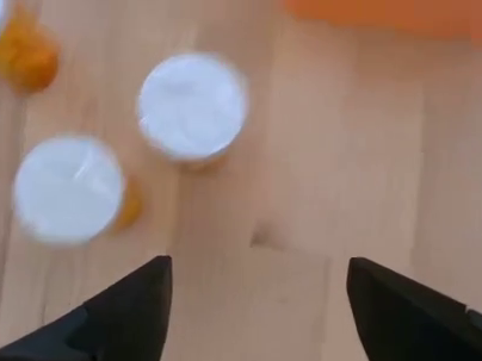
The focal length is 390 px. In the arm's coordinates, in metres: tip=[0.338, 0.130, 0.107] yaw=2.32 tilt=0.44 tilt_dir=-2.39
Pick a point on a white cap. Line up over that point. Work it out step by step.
White cap: pixel (192, 97)
Where the gripper would land: (240, 264)
Offset right in the picture ≈ -0.022 m
Offset up in the picture ≈ 0.071 m
Picture right, in the arm's axes = (cos(yaw), sin(yaw)) = (cos(2.32), sin(2.32)) = (-0.681, 0.732)
Picture up, in the arm's axes = (-sin(yaw), cos(yaw)) = (-0.732, -0.681)
Move = offset right · picture right + offset up · picture up = -0.022 · (-0.681, 0.732) + 0.071 · (-0.732, -0.681) = (-0.037, -0.064) m
Goal = tip + move = (0.338, 0.130) + (-0.037, -0.064) = (0.301, 0.066) m
Distance to move = √((-0.037)² + (-0.064)²) = 0.074 m
Lined up before the move (within 0.02 m)? 0.074 ≥ 0.02, so no
